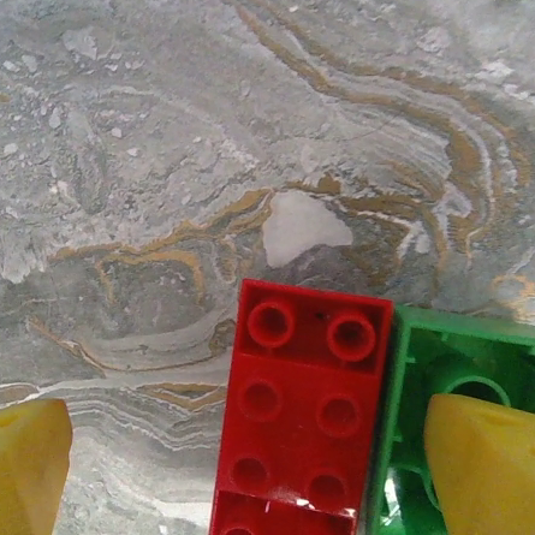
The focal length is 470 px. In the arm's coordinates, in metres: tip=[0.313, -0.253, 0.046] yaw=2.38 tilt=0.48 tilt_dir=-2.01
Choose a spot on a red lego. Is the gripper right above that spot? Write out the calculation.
Red lego: at (310, 348)
Where the gripper would land: (250, 411)
Offset right in the picture ≈ 0.013 m
Offset up in the picture ≈ 0.014 m
Picture right, in the arm's axes = (cos(yaw), sin(yaw)) = (cos(2.38), sin(2.38)) = (-0.724, 0.690)
Picture up, in the arm's axes = (-sin(yaw), cos(yaw)) = (-0.690, -0.724)
Move = offset right × picture right + offset up × picture up = 0.013 × (-0.724, 0.690) + 0.014 × (-0.690, -0.724) = (-0.019, -0.001) m
New position = tip + move = (0.313, -0.253) + (-0.019, -0.001) = (0.294, -0.254) m
Distance to move = √((-0.019)² + (-0.001)²) = 0.019 m
Lined up (within 0.02 m)? 0.019 < 0.02, so yes
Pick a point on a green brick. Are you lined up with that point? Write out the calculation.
Green brick: at (516, 366)
Where the gripper would land: (250, 411)
Offset right in the picture ≈ 0.056 m
Offset up in the picture ≈ 0.009 m
Picture right, in the arm's axes = (cos(yaw), sin(yaw)) = (cos(2.38), sin(2.38)) = (-0.724, 0.690)
Picture up, in the arm's axes = (-sin(yaw), cos(yaw)) = (-0.690, -0.724)
Move = offset right × picture right + offset up × picture up = 0.056 × (-0.724, 0.690) + 0.009 × (-0.690, -0.724) = (-0.047, 0.032) m
New position = tip + move = (0.313, -0.253) + (-0.047, 0.032) = (0.266, -0.221) m
Distance to move = √((-0.047)² + 0.032²) = 0.057 m
Lined up (within 0.02 m)? 0.057 ≥ 0.02, so no
